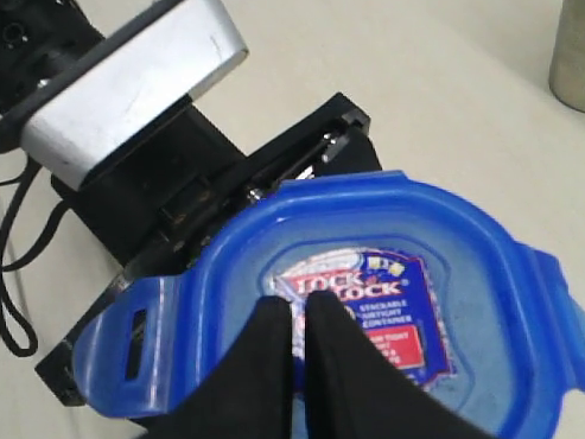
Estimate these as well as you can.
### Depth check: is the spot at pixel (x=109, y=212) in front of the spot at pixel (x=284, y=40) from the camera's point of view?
yes

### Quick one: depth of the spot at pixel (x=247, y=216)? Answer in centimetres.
15.1

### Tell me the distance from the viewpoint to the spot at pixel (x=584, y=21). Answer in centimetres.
34.0

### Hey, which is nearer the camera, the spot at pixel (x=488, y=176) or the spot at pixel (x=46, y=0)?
spot at pixel (x=46, y=0)

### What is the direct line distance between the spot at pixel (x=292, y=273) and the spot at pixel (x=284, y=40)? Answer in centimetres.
35.4

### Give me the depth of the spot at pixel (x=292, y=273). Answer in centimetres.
14.1

